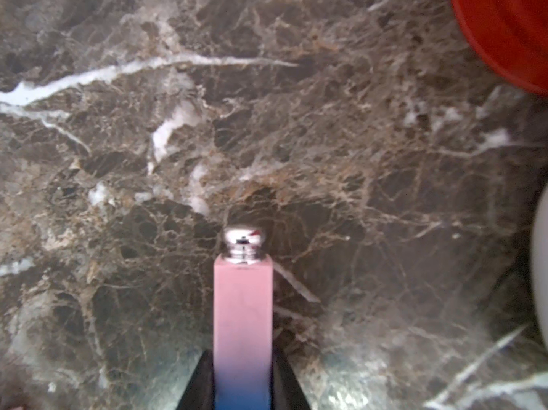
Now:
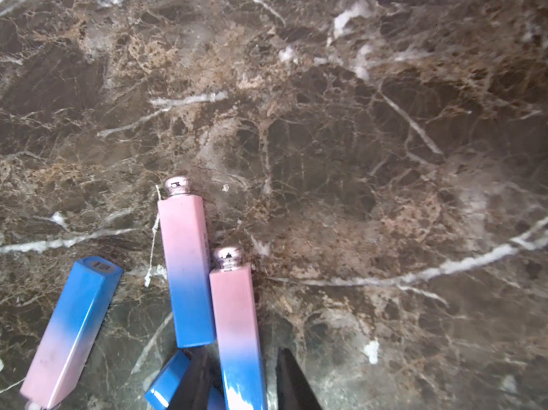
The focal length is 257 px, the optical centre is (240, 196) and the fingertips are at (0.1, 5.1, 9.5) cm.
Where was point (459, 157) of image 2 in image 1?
[342, 303]
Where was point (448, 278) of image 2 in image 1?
out of view
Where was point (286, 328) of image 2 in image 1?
out of view
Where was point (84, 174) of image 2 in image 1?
out of view
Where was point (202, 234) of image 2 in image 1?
out of view
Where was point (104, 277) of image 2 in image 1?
out of view
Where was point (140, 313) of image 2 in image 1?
out of view
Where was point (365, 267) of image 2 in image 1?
out of view
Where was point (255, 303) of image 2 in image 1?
out of view
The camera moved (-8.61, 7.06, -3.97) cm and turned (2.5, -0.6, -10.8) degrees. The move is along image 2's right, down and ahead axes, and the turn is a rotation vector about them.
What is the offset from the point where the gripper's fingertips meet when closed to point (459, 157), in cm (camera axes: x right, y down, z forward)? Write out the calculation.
In image 1: (342, 303)
Lens distortion: small
With the camera's turn undone = (342, 303) rotated by (-2.5, 0.6, 10.8) degrees = (324, 335)
Disparity in y = 335 - 157 = 178 px
Pixels from centre = 335 - 196 = 139 px
Depth = (focal length · move down - pixels from centre · move ahead) / disparity = (257 · 7.06 - 139 · (-3.97)) / 178 = (1814.42 - (-551.83)) / 178 = 2366.25 / 178 = 13.3 cm
Right of the camera = (x - centre x) · depth / focal length = (459 - 240) · 13.3 / 257 = 11.3 cm
Down from the camera = (y - centre y) · depth / focal length = (157 - 196) · 13.3 / 257 = -2.0 cm
Offset = (right, down, depth) - fingertips = (11.3, -2.0, 13.3) - (0.1, 5.1, 9.5) = (11.2, -7.1, 3.8) cm
Is that point where the fingertips would close? no
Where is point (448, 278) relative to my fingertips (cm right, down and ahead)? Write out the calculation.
In image 1: out of view, so can't triangulate
Depth ≈ 13.6 cm
Right of the camera ≈ 11.0 cm
Down from the camera ≈ 4.1 cm
Offset = (right, down, depth) - fingertips = (11.0, 4.1, 13.6) - (0.1, 5.1, 9.5) = (10.9, -1.0, 4.1) cm
Is that point where the fingertips would close? no
